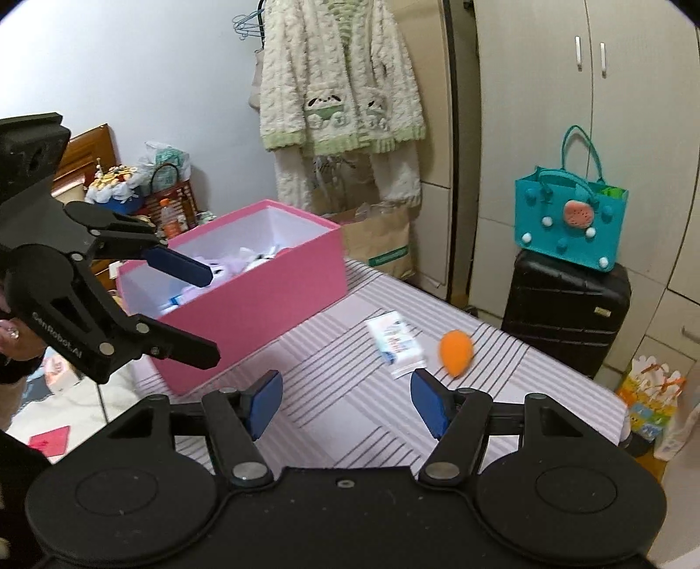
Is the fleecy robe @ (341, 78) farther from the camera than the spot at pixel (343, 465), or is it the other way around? fleecy robe @ (341, 78)
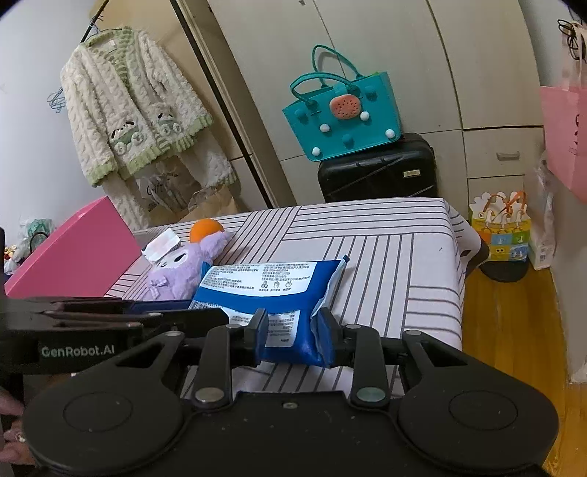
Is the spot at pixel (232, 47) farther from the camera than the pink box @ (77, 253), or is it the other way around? spot at pixel (232, 47)
